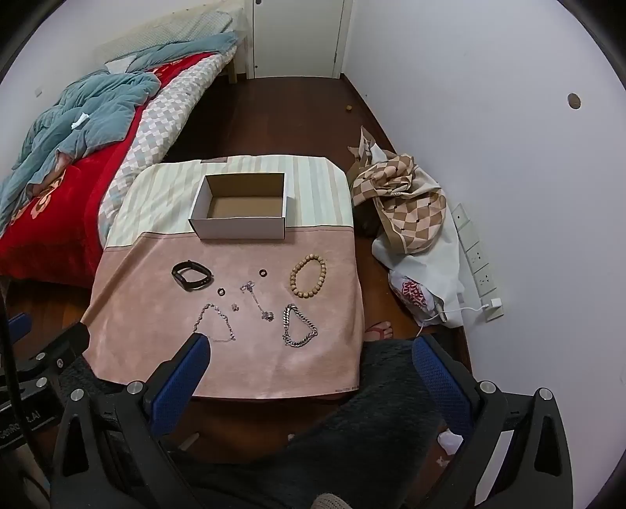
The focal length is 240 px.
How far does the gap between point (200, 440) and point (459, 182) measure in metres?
1.378

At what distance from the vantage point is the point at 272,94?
64.93 inches

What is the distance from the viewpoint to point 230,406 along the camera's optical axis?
71.7 centimetres

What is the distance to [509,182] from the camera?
20.52 inches

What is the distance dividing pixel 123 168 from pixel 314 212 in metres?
0.596

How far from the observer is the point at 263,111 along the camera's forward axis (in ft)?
4.899

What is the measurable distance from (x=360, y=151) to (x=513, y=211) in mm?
694

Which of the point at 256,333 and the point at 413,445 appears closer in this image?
the point at 413,445

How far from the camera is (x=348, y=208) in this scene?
528 mm

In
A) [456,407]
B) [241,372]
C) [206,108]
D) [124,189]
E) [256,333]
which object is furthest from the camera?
[206,108]

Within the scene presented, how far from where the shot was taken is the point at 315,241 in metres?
0.483

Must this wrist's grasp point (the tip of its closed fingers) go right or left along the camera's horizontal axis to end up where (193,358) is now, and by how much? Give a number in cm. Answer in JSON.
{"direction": "left", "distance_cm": 5.2}

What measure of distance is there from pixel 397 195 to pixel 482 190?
1.137ft

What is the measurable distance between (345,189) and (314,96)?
167.7 cm

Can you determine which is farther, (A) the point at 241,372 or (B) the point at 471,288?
(B) the point at 471,288

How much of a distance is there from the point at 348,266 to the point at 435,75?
999 mm

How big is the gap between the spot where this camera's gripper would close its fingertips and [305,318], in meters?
0.285

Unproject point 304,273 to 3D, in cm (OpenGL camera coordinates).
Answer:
(-1.3, -1.4, -45.1)

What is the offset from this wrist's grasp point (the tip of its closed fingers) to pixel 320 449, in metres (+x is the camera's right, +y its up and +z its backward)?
(0.012, -0.214, -0.131)

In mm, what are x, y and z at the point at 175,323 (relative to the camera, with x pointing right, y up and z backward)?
(-248, -106, -383)

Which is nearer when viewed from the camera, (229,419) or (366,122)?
(229,419)

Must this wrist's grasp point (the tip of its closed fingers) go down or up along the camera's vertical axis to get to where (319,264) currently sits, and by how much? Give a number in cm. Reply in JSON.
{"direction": "up", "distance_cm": 3.8}

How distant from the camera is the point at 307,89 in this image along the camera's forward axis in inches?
68.52

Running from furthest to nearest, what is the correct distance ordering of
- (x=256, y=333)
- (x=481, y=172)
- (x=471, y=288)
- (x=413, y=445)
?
(x=471, y=288)
(x=481, y=172)
(x=256, y=333)
(x=413, y=445)

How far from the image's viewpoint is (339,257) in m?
0.472

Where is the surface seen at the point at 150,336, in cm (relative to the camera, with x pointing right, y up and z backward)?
(-30.1, -13.2, -36.5)

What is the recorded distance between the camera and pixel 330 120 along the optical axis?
1492mm
